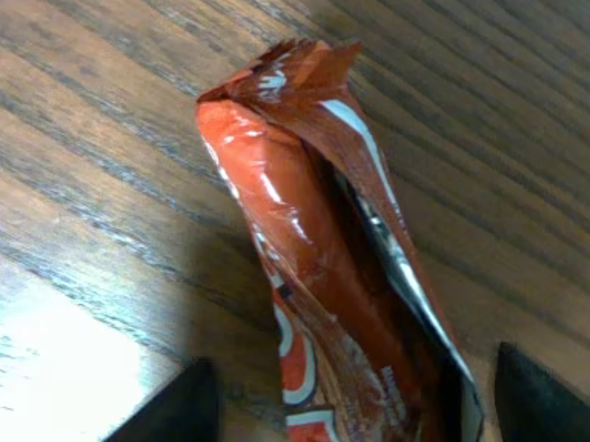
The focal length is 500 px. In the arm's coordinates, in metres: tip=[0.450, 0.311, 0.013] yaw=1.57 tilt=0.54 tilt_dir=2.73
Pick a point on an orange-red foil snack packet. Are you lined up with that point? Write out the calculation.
Orange-red foil snack packet: pixel (380, 392)
Where the gripper would land: (341, 395)
Offset right in the image ~ 0.001 m
Offset up in the image ~ 0.007 m
Image right, in the arm's axes = (cos(yaw), sin(yaw)) = (cos(1.57), sin(1.57)) = (0.001, 1.000)
Image up, in the arm's axes = (-sin(yaw), cos(yaw)) = (-1.000, 0.001)
Move = offset right * image right + offset up * image up = 0.001 * (0.001, 1.000) + 0.007 * (-1.000, 0.001) = (-0.007, 0.001) m
New position = tip + move = (0.450, 0.311) + (-0.007, 0.001) = (0.443, 0.312) m
Distance to move = sqrt((-0.007)**2 + 0.001**2) = 0.007 m
Lined up (within 0.02 m)? 0.007 < 0.02, so yes
